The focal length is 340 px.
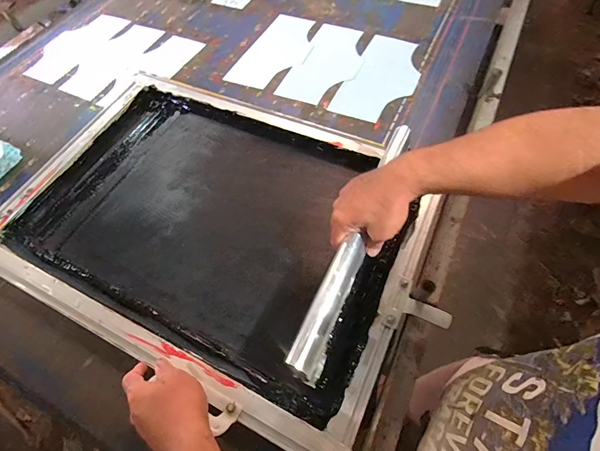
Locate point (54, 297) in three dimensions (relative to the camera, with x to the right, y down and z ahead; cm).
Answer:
(-40.3, 11.9, 53.8)

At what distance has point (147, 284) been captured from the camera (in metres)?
0.57

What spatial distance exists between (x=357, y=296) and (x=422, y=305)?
0.313ft

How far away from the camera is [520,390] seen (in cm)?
33.0

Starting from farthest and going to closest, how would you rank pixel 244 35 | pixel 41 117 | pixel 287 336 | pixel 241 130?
pixel 244 35 > pixel 41 117 > pixel 241 130 > pixel 287 336

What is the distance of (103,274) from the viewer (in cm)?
58.5

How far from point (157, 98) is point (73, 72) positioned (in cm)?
31.7

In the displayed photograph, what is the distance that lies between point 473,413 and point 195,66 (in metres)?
0.93

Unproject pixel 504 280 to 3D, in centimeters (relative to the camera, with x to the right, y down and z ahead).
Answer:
(37.4, 10.2, 64.7)

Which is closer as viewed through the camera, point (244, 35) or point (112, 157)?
point (112, 157)

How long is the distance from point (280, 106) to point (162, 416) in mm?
649

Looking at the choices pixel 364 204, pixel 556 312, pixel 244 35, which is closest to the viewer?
pixel 364 204

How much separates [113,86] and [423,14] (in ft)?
2.83

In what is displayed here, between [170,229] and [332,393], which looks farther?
[170,229]

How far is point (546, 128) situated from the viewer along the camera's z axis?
14.29 inches

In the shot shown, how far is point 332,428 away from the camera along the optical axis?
1.441ft

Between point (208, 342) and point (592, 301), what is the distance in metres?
0.63

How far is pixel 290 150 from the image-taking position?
27.60 inches

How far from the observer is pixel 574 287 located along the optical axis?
597 millimetres

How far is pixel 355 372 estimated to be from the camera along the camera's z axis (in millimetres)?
474

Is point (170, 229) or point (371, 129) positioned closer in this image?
point (170, 229)

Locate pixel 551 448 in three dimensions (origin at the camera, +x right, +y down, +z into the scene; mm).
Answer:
(194, 173, 272)

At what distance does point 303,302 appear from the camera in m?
0.54
